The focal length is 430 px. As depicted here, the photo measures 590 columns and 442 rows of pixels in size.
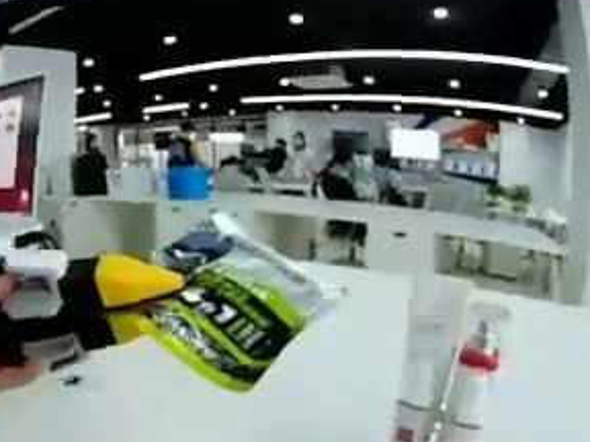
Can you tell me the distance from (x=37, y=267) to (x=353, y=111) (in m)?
5.74

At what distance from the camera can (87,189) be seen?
352.4cm

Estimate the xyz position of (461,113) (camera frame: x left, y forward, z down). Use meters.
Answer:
(-2.403, 5.688, -1.541)

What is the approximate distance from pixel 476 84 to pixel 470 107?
0.35 m

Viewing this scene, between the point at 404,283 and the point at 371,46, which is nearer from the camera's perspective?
the point at 404,283

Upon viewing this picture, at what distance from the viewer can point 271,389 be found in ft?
1.76

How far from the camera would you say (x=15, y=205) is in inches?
20.89

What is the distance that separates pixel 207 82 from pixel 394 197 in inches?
105.87

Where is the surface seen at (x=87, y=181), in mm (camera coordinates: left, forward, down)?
(1803, 3517, -398)

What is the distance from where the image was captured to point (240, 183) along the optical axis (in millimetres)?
4654

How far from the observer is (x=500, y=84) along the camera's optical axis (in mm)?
5445

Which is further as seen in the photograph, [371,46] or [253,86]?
[253,86]

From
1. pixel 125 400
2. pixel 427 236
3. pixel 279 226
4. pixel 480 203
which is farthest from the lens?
pixel 480 203

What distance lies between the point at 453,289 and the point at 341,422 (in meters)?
0.22

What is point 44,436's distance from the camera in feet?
1.16

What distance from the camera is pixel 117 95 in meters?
5.04

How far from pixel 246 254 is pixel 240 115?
5423mm

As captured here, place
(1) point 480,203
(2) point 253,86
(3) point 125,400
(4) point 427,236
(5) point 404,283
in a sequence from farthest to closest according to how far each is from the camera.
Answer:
(2) point 253,86 > (1) point 480,203 > (4) point 427,236 > (5) point 404,283 > (3) point 125,400

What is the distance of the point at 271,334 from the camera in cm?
22.9

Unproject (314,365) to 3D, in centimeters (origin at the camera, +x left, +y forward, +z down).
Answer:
(-3.5, 62.9, 21.3)

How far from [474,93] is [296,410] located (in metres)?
6.02

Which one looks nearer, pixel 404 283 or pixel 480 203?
pixel 404 283

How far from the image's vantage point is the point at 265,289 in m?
0.26
